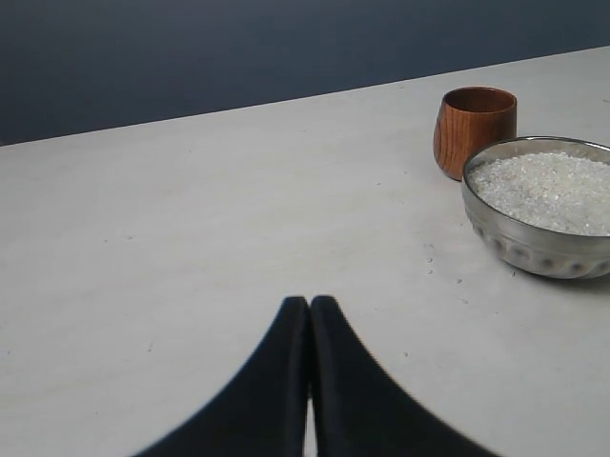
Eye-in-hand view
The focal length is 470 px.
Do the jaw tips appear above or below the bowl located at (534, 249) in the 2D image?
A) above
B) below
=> B
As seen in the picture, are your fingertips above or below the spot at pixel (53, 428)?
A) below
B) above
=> B
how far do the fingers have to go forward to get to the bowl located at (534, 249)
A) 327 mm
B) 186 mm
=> B
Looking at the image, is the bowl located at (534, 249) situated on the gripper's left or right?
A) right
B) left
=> A
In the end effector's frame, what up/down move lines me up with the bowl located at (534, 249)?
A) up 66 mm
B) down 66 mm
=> B
